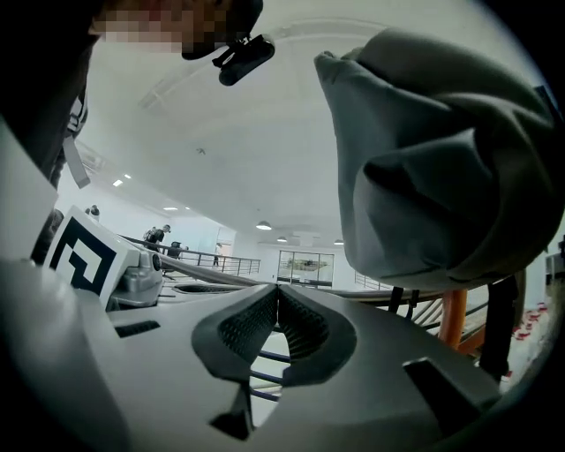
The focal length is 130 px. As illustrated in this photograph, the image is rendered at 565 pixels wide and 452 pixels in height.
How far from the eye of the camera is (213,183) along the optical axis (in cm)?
354.7

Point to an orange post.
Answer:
(453, 322)

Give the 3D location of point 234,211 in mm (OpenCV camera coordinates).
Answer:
(-1685, -417, 4880)

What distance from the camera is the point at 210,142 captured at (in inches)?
101.17

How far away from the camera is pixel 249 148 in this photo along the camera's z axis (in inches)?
110.72

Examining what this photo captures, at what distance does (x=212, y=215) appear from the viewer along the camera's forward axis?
458.9 centimetres

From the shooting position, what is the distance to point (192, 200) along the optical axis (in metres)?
3.68

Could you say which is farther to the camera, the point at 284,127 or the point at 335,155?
the point at 335,155

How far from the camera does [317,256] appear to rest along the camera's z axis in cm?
660.2

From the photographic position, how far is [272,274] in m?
6.28

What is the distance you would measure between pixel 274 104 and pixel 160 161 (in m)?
2.81

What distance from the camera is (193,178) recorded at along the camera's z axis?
123.97 inches

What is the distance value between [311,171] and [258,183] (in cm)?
160.1

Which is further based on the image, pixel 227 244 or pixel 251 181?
pixel 227 244

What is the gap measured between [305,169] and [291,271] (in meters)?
4.88

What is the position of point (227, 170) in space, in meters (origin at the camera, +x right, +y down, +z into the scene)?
(-1.419, -1.420, 3.397)

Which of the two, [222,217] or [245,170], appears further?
[222,217]

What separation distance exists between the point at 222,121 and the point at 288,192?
110.76 inches
